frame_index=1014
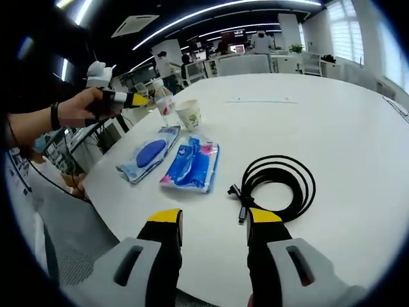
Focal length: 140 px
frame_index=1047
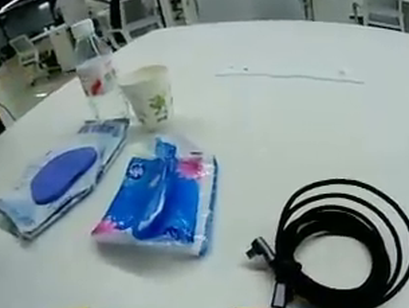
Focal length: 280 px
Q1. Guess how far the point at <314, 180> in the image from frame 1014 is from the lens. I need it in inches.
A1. 5.9

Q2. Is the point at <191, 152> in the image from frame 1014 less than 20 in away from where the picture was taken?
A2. Yep.

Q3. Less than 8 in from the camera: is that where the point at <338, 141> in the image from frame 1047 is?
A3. Nope.

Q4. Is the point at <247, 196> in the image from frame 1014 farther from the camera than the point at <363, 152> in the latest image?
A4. Nope.

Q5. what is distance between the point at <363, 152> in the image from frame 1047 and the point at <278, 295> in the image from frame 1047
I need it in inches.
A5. 8.3

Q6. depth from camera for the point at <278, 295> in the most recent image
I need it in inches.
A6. 7.0

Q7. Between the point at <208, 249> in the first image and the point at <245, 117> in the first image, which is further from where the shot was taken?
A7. point at <245, 117> in the first image

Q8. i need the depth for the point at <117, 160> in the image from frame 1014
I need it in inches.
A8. 16.1

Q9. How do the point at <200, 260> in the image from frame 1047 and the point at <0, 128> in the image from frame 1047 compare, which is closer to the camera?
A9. point at <200, 260> in the image from frame 1047

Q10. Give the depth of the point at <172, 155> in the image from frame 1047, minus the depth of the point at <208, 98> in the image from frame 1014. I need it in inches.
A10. -12.1

